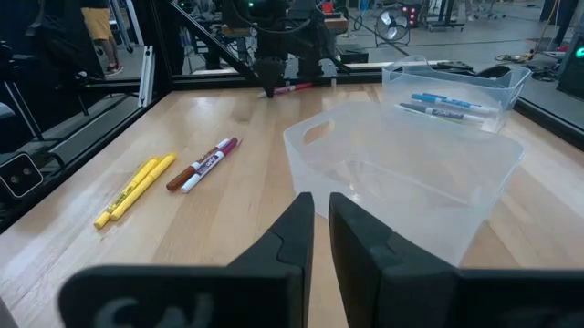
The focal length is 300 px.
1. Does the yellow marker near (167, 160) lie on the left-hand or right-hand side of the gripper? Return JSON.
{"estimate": "left"}
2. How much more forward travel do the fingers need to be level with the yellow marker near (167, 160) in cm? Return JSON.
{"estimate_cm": 30.1}
